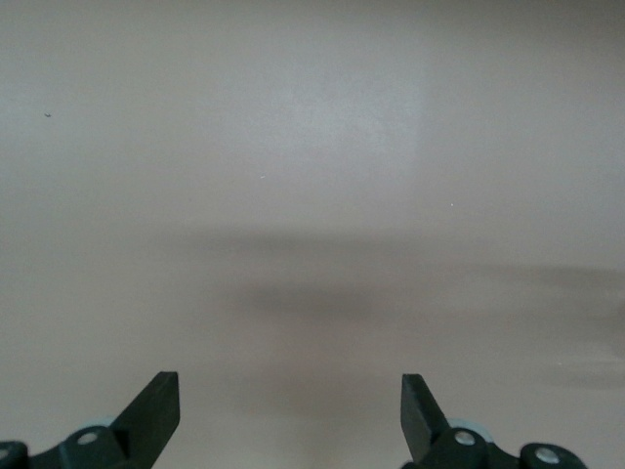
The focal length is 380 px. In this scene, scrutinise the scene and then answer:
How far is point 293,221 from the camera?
547 millimetres

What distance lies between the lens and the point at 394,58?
1.655 feet

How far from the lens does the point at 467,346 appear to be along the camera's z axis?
58.0cm

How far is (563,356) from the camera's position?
58.1cm

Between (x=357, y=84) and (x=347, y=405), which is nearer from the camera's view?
(x=357, y=84)

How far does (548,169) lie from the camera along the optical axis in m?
0.529

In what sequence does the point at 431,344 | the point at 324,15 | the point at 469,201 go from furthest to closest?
the point at 431,344 → the point at 469,201 → the point at 324,15

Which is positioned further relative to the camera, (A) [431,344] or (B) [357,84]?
(A) [431,344]

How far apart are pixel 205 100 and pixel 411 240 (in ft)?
1.150

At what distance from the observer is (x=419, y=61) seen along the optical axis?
0.505 m

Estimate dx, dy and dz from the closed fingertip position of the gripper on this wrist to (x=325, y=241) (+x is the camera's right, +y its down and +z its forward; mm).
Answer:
(25, -58, 388)

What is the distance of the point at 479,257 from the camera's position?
55.4 centimetres

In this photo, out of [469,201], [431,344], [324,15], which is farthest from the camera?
[431,344]

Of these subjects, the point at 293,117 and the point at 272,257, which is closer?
the point at 293,117

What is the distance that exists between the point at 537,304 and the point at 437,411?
21.18 inches

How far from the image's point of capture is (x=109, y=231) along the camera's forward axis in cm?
55.3

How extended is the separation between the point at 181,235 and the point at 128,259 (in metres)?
0.089

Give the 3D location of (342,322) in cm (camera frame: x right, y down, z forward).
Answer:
(4.1, 12.8, 57.5)

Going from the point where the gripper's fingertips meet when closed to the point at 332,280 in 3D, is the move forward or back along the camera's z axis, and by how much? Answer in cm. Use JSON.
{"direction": "forward", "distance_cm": 39.9}

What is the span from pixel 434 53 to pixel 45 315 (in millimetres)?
685

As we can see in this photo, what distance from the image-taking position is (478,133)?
1.710 ft

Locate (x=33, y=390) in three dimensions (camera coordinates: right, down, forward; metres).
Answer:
(-0.451, 0.242, 0.600)

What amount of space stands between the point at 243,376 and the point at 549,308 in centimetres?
48.0

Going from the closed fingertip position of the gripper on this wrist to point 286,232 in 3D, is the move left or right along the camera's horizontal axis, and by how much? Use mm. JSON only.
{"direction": "left", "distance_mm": 32}

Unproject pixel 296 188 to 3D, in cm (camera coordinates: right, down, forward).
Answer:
(-2.7, -7.2, 53.8)

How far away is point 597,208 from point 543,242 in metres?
0.087

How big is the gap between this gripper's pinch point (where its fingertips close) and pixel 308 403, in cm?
48.0
